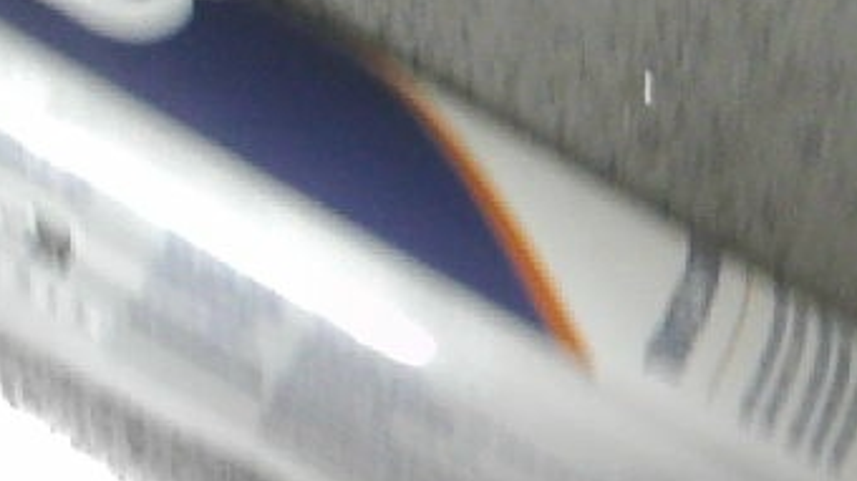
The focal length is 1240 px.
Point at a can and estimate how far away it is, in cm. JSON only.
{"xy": [205, 200], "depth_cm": 17.6}
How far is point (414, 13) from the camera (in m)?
0.253
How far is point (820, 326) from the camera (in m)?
0.196
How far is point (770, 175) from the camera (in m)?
0.257
